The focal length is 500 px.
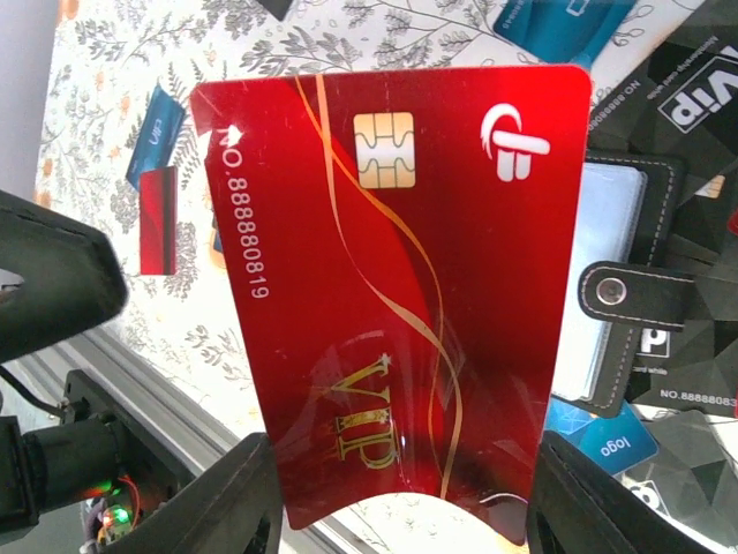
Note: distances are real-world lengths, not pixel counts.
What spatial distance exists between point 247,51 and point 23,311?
0.30 metres

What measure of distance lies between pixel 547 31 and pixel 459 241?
0.618ft

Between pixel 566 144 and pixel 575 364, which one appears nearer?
pixel 566 144

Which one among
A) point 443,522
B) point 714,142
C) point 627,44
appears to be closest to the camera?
point 714,142

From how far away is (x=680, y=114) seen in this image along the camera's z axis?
18.2 cm

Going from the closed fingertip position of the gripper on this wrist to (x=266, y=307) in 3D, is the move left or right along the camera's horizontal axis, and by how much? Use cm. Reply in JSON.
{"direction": "left", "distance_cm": 2.4}

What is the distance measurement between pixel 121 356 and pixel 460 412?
16.95 inches

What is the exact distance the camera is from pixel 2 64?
54.2 cm

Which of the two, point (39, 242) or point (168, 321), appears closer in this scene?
point (39, 242)

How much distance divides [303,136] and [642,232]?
0.16m

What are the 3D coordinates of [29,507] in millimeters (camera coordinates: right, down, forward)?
(-232, 158, 349)

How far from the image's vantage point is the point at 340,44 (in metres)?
0.29

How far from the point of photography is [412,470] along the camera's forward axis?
0.311ft

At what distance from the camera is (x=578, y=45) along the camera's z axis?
0.679ft

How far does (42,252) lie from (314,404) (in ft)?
0.17

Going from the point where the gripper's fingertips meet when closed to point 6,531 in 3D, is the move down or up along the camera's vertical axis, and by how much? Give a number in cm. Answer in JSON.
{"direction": "down", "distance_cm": 13.2}

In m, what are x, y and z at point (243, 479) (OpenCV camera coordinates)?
(-0.020, 0.032, 0.079)

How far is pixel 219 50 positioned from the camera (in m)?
0.36

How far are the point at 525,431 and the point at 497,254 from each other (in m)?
0.04

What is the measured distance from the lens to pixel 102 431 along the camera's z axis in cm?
41.1

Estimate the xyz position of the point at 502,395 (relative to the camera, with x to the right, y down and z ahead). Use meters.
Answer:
(0.023, 0.021, 0.085)

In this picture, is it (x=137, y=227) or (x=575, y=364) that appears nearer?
(x=575, y=364)

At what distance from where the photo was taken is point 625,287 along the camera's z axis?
0.17 m

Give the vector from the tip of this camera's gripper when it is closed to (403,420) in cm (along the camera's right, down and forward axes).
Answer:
(-0.1, -0.8, -0.4)

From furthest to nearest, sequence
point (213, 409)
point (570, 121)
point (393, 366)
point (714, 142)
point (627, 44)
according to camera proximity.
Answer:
point (213, 409)
point (627, 44)
point (714, 142)
point (393, 366)
point (570, 121)

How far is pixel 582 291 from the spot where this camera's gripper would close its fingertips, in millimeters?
113

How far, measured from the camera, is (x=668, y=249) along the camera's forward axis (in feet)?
0.60
